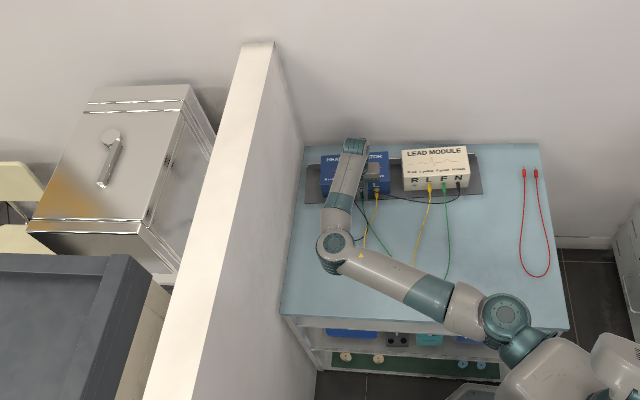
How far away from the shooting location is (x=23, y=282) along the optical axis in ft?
3.839

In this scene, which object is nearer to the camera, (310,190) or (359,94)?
(359,94)

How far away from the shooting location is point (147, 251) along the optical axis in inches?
51.99

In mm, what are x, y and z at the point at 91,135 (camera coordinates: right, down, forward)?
(-696, -196, 1457)

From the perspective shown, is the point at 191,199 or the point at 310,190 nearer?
the point at 191,199

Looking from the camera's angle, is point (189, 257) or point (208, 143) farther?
point (208, 143)

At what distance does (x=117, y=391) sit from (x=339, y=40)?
1100mm

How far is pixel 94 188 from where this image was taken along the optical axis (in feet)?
4.395

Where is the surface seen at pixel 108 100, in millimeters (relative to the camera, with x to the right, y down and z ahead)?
(-677, -319, 1532)

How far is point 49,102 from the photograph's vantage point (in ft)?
5.960

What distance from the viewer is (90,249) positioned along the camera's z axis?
1.351 m

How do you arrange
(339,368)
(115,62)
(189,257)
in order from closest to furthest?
(189,257), (115,62), (339,368)

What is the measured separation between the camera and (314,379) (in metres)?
2.127

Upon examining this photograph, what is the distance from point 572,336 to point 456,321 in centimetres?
134.8

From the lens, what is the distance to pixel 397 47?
4.681ft

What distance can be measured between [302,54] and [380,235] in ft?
2.096

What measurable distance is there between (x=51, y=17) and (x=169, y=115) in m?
0.477

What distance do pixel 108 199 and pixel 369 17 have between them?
34.81 inches

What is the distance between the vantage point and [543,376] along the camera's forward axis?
0.924 m

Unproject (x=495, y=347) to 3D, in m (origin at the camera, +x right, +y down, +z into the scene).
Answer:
(0.395, 0.332, 1.077)

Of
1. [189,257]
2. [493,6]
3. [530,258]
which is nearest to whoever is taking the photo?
[189,257]

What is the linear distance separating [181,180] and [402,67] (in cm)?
76.8

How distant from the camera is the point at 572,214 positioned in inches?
82.15
